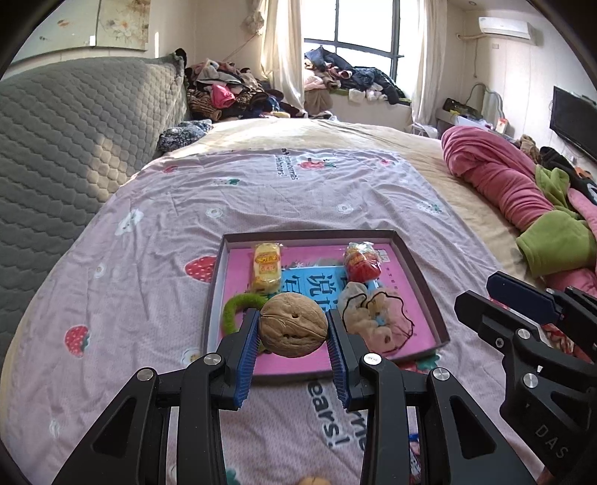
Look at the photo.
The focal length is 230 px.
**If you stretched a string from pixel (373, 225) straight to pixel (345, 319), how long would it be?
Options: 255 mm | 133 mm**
255 mm

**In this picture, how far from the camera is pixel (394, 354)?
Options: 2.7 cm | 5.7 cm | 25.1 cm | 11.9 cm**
25.1 cm

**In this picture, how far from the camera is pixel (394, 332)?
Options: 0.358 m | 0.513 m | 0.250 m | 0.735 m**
0.250 m

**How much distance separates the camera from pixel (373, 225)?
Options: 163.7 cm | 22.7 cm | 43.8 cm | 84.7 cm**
43.8 cm

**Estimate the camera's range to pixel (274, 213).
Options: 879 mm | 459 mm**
459 mm

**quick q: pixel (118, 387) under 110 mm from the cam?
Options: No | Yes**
No

